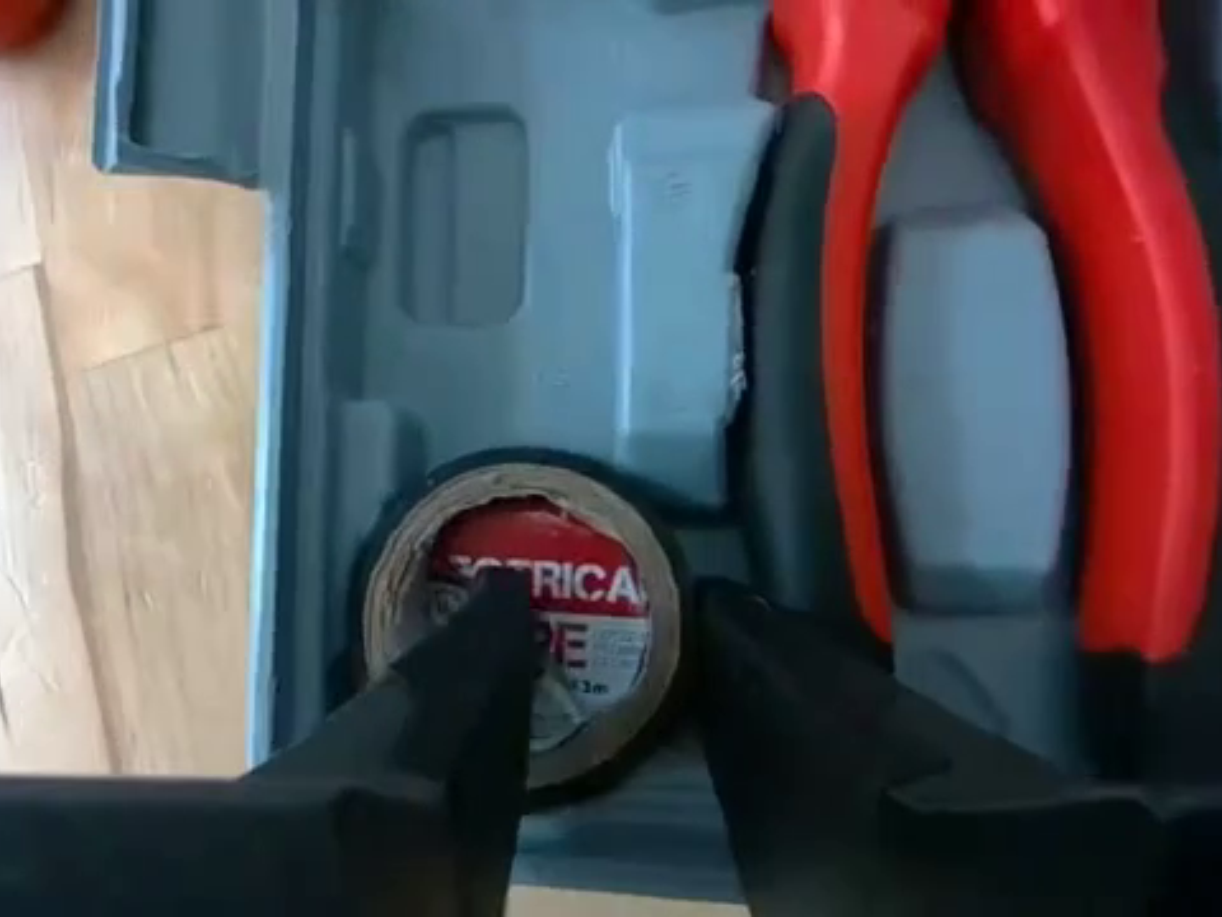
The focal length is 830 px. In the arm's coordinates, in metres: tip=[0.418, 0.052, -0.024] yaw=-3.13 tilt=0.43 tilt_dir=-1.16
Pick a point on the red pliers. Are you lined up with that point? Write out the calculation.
Red pliers: at (1093, 113)
Where the gripper would land: (612, 611)
Gap right in the image ~ 0.053 m
Gap up in the image ~ 0.055 m
Image right, in the arm's axes = (cos(yaw), sin(yaw)) = (cos(-3.13), sin(-3.13)) = (-1.000, -0.012)
Image up, in the arm's axes = (-sin(yaw), cos(yaw)) = (0.012, -1.000)
Move = gap right * image right + gap up * image up = 0.053 * (-1.000, -0.012) + 0.055 * (0.012, -1.000) = (-0.052, -0.056) m
New position = tip + move = (0.418, 0.052) + (-0.052, -0.056) = (0.366, -0.004) m
Length of the move = sqrt((-0.052)**2 + (-0.056)**2) = 0.076 m
Lined up (within 0.02 m)? 0.076 >= 0.02, so no
